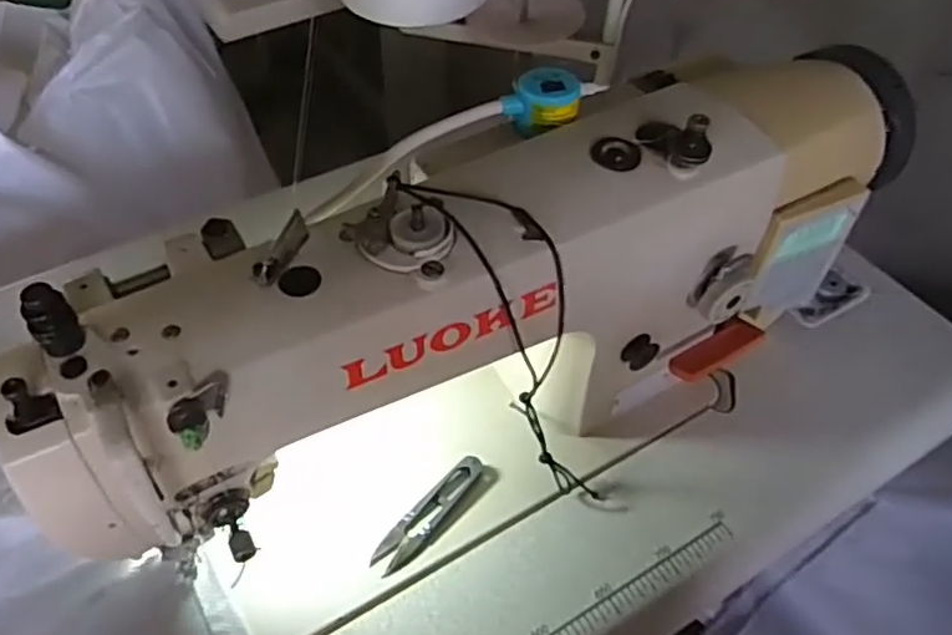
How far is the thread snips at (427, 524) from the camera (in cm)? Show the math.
Edge pixels: (475, 457), (372, 566)
Real size ≈ 10.4 cm
Apparent size = √((475 − 372)² + (566 − 457)²) = 150 px
Focal length ≈ 740 px
Depth = focal length × real size / apparent size = 740 × 10.4 / 150 = 51.3 cm
